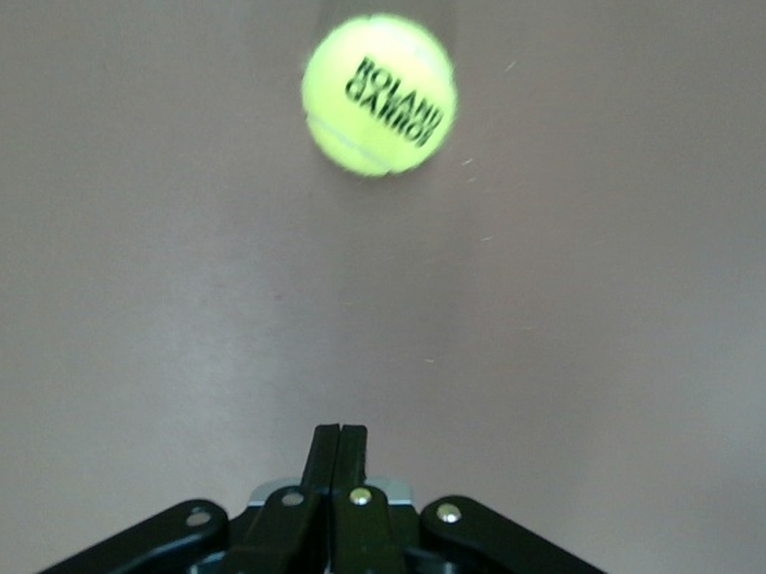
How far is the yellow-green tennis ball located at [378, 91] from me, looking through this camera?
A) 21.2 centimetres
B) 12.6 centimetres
A
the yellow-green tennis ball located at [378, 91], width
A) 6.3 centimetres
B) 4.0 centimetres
A
